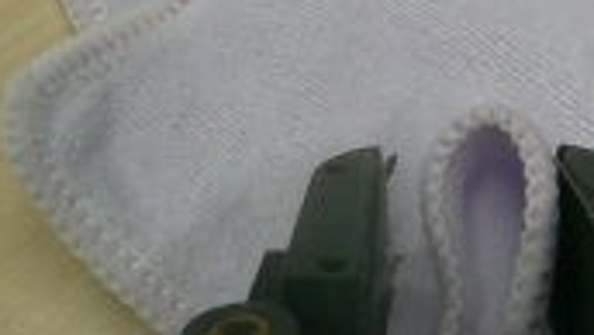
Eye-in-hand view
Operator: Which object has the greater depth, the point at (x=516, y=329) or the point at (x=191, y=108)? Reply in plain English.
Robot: I'd go with the point at (x=191, y=108).
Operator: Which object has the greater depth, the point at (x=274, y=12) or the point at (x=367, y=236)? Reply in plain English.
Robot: I'd go with the point at (x=274, y=12).
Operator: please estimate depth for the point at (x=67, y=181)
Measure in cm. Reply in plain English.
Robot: 10.1 cm or so.
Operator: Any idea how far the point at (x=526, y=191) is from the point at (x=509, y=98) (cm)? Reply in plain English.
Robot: Around 2.5 cm.
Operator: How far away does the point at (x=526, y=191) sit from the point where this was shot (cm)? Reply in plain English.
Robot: Depth: 9.7 cm.
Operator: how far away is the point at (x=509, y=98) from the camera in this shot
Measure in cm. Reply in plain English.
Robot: 11.7 cm or so.
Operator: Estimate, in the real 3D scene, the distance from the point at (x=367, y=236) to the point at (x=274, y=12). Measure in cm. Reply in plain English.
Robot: I'd say 5.8 cm.
